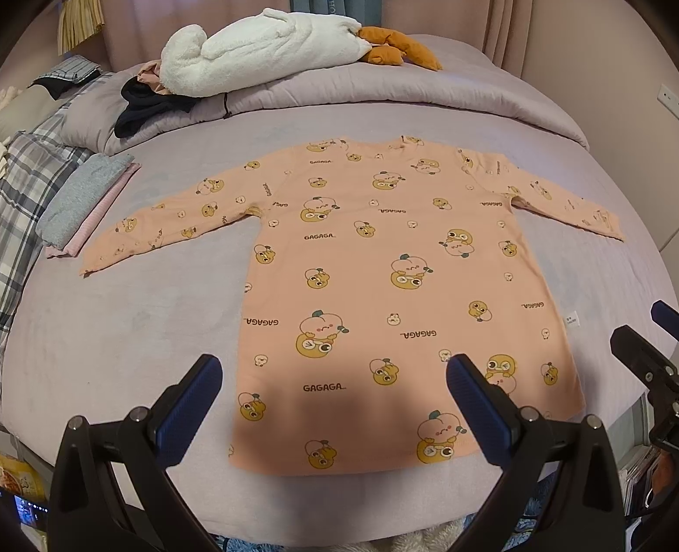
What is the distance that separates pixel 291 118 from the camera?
0.50 metres

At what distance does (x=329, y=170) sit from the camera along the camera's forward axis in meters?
0.37

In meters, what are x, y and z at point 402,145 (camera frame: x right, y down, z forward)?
(0.107, -0.222, 0.409)

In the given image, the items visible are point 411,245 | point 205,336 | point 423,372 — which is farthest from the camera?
point 411,245

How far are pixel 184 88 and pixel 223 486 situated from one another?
703 millimetres

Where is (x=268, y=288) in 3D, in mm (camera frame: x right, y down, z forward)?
(-74, 13, 272)

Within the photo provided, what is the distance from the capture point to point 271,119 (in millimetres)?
508

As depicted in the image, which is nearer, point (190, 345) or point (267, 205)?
point (190, 345)

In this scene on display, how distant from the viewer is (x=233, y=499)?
15.9 centimetres

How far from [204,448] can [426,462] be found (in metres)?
0.20

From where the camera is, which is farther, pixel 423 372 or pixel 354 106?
pixel 354 106

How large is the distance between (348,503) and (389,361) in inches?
5.29

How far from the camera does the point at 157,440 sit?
54 mm

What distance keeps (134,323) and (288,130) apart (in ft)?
1.43

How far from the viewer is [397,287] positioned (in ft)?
0.89

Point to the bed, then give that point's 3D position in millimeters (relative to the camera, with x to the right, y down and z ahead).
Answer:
[119,327], at (-280, 64, 251)

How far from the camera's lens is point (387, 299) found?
0.863 ft

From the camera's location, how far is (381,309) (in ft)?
0.84

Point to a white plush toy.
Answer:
(258, 44)
